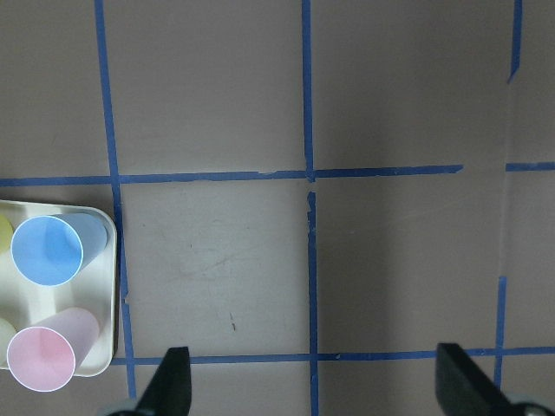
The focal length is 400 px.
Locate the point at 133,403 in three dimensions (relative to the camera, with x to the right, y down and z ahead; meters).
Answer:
(-0.197, 0.260, 0.538)

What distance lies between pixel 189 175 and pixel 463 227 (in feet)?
1.132

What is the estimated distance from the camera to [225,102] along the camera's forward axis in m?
0.481

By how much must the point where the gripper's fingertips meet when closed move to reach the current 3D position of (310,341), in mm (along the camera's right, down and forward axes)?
(27, 114, 363)

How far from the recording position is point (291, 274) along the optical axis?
51.0cm

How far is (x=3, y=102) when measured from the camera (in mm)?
484

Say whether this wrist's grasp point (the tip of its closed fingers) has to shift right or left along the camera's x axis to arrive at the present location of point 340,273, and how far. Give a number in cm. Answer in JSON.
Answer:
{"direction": "right", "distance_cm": 6.4}

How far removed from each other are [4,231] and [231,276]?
0.915ft

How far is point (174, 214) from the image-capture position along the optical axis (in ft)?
1.644

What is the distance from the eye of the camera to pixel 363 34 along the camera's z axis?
18.43 inches

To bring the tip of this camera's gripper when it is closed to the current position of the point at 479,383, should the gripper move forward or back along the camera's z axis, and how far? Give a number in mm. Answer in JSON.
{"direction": "back", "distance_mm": 44}

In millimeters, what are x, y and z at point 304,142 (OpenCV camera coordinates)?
(30, -81, 487)

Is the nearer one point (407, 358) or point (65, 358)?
point (65, 358)

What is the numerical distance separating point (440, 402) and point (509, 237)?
0.427 metres

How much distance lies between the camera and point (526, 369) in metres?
0.526

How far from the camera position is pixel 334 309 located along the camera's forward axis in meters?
0.517

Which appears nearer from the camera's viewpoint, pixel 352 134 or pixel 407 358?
pixel 352 134

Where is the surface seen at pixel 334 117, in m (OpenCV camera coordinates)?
(0.065, -0.111, 0.482)

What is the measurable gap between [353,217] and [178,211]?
0.715ft

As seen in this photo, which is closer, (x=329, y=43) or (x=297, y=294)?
(x=329, y=43)

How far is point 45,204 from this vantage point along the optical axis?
0.495 meters

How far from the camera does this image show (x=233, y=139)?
48.7 centimetres

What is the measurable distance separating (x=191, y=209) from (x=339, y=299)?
0.220 m

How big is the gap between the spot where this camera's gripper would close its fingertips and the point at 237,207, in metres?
0.350

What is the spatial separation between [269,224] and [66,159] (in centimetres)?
26.2
